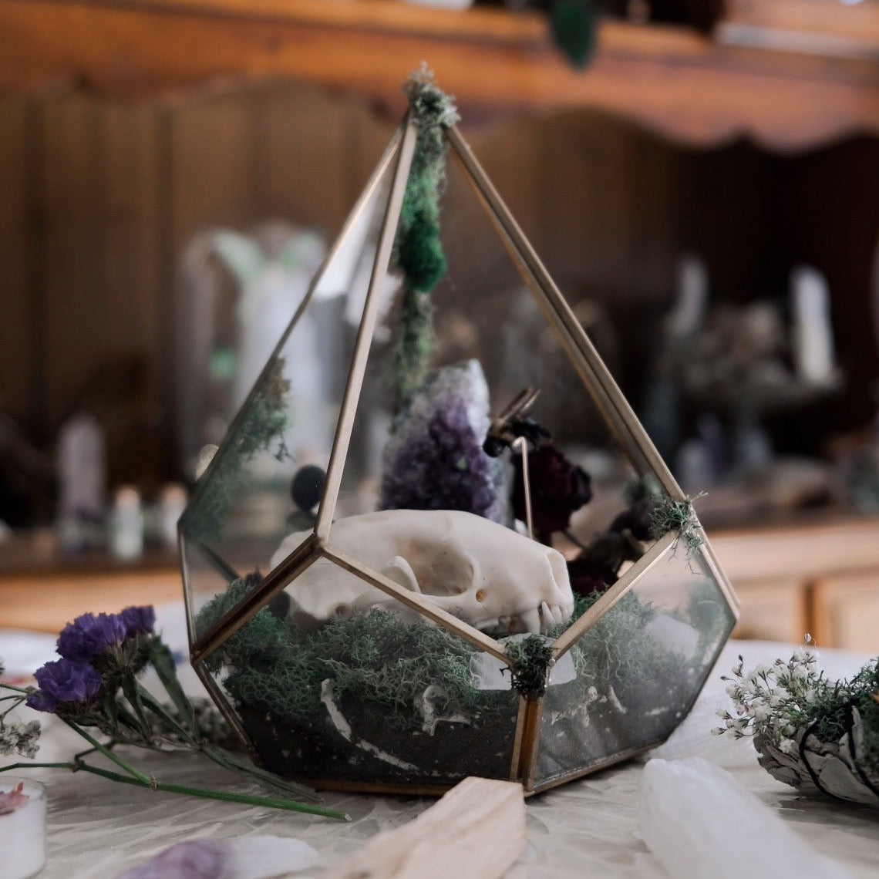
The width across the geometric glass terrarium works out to 17.2 cm.
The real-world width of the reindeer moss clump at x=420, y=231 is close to 1.6 cm.
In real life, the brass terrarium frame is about 22.7 cm long.
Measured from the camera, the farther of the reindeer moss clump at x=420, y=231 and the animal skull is the reindeer moss clump.
